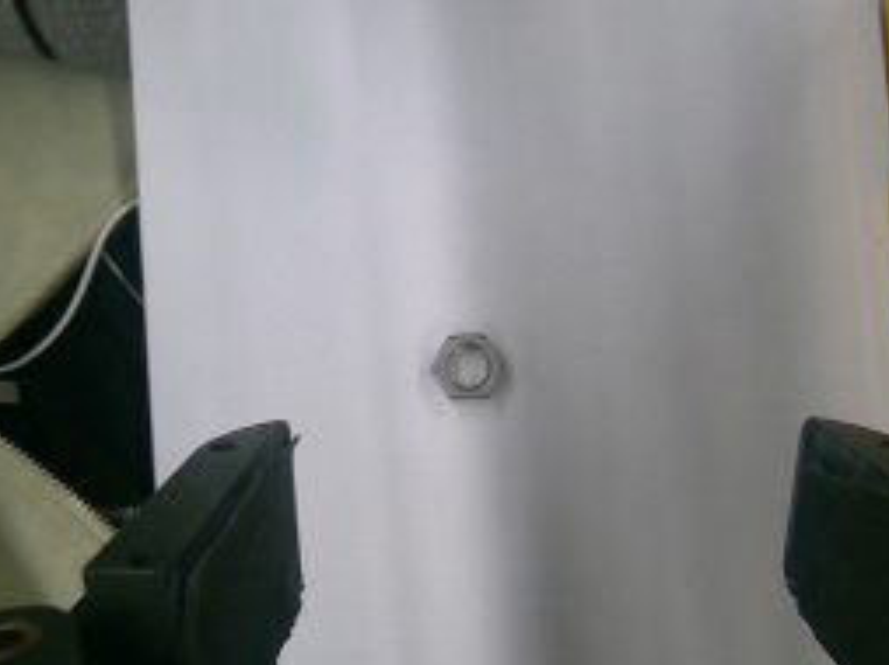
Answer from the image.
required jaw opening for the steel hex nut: 2.3 cm.
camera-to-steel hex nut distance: 25.1 cm.
